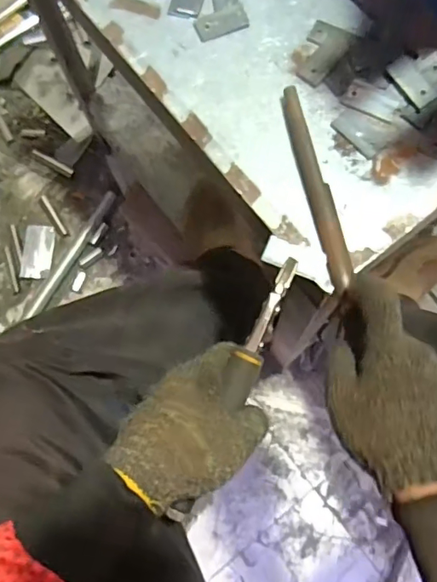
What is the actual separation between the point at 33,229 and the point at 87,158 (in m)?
0.175

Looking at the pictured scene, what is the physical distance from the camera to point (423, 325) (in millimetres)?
622

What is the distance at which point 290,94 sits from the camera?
0.446 meters

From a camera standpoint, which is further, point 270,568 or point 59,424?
point 270,568

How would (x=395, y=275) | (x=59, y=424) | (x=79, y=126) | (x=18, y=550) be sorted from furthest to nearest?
(x=79, y=126), (x=395, y=275), (x=59, y=424), (x=18, y=550)

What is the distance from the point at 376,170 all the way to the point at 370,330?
15.9 cm

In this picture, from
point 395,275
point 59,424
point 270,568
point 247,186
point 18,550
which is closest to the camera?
point 18,550

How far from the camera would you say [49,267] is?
38.21 inches

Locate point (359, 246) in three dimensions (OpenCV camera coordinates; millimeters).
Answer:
(115, -37, 415)

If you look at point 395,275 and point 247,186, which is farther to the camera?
point 395,275

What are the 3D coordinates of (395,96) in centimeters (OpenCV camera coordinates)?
(15.7, -17.3, 44.4)

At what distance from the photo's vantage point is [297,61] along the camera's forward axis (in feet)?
1.528

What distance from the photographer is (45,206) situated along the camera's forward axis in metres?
1.002

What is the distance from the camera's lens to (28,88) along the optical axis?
1069 millimetres

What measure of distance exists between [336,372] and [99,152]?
802 mm

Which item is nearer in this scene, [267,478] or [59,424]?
[59,424]

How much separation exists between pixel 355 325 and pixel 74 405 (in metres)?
0.218

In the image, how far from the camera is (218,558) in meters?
0.833

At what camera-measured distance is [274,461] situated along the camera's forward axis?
86.8cm

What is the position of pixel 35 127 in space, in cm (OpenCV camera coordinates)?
(-37.6, -33.7, 104.8)

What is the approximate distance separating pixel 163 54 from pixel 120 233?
0.547 metres

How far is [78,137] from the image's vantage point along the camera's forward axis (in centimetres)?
101.9

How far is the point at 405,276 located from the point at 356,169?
1.137 ft
